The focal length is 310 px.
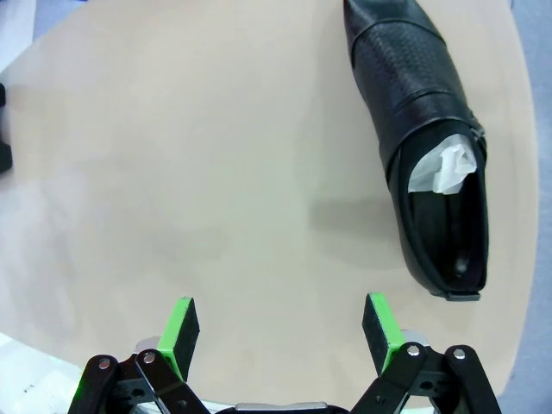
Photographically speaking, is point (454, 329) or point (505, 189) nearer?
point (505, 189)

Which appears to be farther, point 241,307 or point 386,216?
point 241,307

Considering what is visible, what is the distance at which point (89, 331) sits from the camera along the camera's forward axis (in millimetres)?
435

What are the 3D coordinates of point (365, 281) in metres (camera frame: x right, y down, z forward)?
(0.087, 0.067, 0.293)

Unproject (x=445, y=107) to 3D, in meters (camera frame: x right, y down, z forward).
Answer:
(0.102, -0.064, 0.161)

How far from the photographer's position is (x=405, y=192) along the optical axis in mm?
184

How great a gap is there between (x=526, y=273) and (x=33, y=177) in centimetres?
67.9

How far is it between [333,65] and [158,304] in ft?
1.124

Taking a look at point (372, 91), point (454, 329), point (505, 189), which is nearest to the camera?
point (372, 91)

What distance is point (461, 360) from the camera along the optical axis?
0.265ft

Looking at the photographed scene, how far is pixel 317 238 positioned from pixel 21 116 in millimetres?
507

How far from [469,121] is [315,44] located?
0.160 m

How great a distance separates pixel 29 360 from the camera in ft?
1.995

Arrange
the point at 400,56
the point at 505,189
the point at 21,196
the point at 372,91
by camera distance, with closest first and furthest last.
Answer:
the point at 400,56
the point at 372,91
the point at 505,189
the point at 21,196

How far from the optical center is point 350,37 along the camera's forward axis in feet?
0.722

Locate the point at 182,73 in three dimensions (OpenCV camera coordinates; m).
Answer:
(-0.098, -0.145, 0.293)

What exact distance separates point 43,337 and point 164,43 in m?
0.628

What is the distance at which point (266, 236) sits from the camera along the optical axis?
0.309 m

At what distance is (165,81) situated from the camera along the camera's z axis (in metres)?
0.300

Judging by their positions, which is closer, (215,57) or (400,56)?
(400,56)

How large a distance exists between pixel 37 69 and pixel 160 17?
256 millimetres

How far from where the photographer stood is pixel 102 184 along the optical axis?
1.156 feet

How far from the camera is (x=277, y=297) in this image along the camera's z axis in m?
0.323
